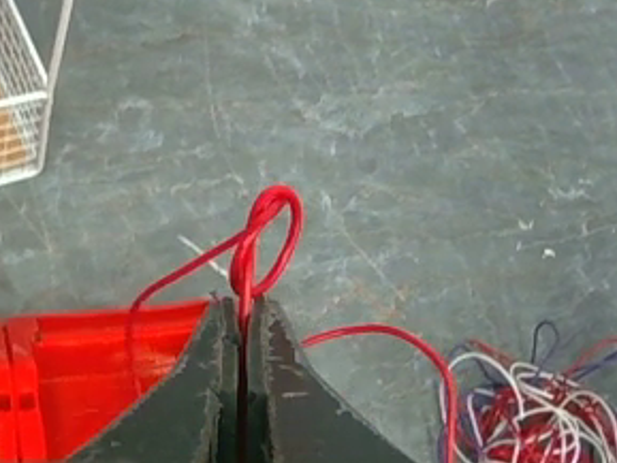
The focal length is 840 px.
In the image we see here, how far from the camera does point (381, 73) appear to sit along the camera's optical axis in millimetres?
601

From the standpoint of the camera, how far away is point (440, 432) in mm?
489

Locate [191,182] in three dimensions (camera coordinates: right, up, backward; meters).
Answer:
(-0.072, 0.030, -0.507)

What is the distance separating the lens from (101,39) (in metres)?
0.532

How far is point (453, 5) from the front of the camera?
660 mm

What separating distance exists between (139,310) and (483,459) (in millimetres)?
212

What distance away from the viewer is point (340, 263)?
51.7cm

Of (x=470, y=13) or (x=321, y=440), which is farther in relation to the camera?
(x=470, y=13)

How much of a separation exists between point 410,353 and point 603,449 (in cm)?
12.7

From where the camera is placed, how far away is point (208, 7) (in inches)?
22.62

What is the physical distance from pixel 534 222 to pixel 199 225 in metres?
0.237

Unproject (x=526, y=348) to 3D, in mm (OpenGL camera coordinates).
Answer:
(136, -74, -536)

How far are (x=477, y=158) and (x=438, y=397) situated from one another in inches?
7.16

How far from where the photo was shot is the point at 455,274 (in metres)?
0.544

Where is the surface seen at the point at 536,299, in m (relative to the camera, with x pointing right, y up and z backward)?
(0.148, -0.044, -0.557)

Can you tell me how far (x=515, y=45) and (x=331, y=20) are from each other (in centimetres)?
15.5

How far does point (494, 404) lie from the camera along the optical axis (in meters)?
0.504

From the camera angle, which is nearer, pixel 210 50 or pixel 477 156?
pixel 210 50

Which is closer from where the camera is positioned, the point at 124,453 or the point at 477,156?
the point at 124,453

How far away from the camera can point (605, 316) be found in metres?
0.570

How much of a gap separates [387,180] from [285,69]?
0.104m

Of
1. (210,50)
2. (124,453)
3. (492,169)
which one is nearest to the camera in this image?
(124,453)

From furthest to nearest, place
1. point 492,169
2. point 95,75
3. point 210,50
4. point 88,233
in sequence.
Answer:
1. point 492,169
2. point 210,50
3. point 95,75
4. point 88,233
